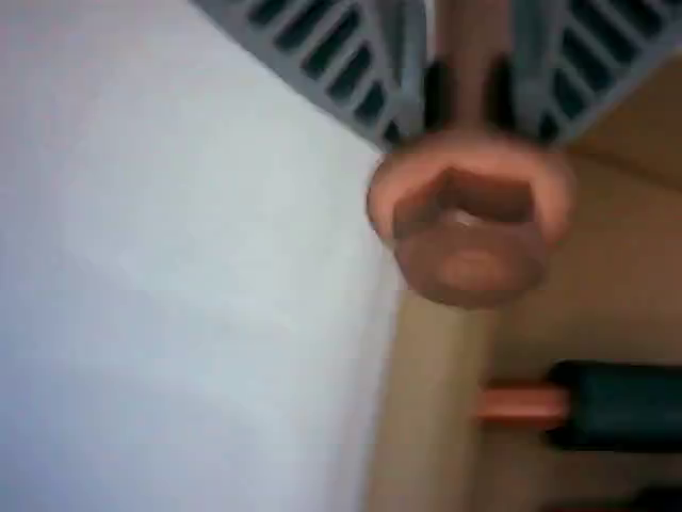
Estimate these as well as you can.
Could you estimate how far pixel (493,161) is from the camera, in centimetres? Tell me briefly. Close to 7.1 cm.
Which is farther out, pixel (516,185) or pixel (575,351)? Tell me briefly. Farther: pixel (575,351)
How far are pixel (516,185) and pixel (604,354) from each other, in centimetres? Tell me briefly. Looks like 14.0 cm.
Give me the depth of pixel (562,335). (Unit: centimetres) Tell me briefly. Looks like 18.2 cm.
how far away is pixel (597,332) from the camera in this shot
(Unit: centimetres) Tell me briefly. It's about 17.9 cm away.
